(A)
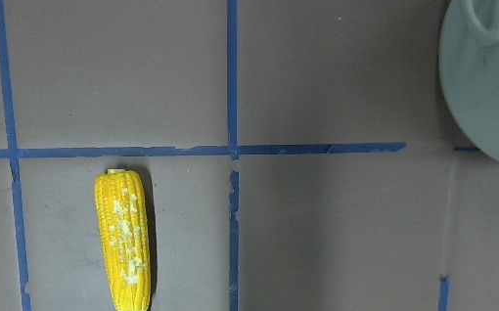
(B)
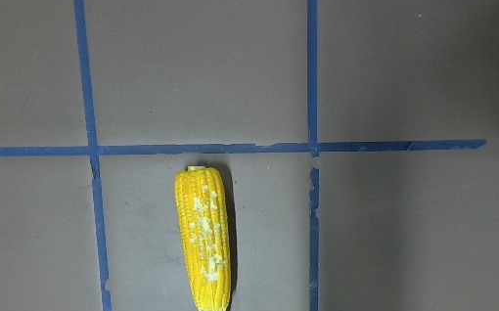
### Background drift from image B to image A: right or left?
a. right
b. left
b. left

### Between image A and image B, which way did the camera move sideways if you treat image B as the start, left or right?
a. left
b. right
b. right

